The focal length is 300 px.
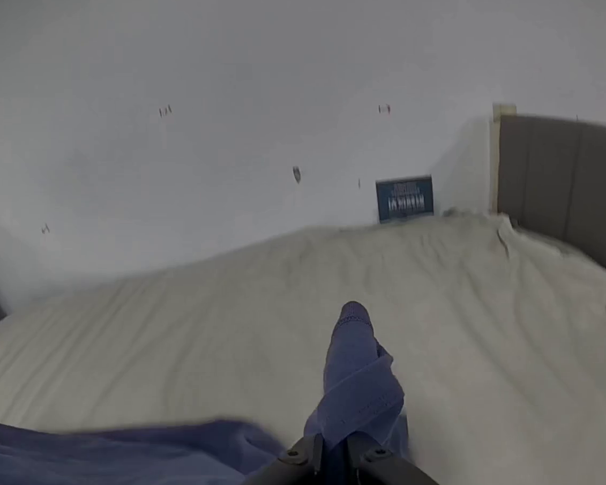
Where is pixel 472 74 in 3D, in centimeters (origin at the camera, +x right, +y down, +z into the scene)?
(48.2, -53.6, 75.1)

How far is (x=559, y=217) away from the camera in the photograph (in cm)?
49.6

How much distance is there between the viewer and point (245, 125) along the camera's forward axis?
0.836 m

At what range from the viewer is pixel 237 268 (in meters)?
0.760

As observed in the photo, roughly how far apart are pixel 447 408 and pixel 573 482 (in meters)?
0.165

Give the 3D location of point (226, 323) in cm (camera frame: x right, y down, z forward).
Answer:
(-14.1, 14.2, 52.8)

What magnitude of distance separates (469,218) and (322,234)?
41.2 cm

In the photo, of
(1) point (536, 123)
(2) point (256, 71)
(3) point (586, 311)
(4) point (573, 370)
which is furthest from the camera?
(2) point (256, 71)

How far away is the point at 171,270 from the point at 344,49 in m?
0.804

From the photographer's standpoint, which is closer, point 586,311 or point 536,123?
point 586,311

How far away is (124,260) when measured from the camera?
0.974 meters

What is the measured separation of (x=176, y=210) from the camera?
3.017ft

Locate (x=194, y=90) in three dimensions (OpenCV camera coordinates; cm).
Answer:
(-31.6, -44.7, 79.5)

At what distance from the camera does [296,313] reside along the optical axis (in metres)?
0.513

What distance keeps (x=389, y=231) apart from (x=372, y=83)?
42.5 centimetres

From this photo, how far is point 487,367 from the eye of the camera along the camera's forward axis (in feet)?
0.989

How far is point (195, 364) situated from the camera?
43.6cm

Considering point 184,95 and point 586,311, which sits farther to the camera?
point 184,95

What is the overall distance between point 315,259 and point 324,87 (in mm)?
486

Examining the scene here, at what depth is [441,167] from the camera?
2.828 ft

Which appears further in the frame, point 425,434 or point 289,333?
point 289,333

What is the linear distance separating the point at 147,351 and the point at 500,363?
0.574 m

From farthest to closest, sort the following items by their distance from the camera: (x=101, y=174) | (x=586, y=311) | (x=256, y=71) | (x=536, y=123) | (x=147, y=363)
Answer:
(x=101, y=174) → (x=256, y=71) → (x=536, y=123) → (x=147, y=363) → (x=586, y=311)
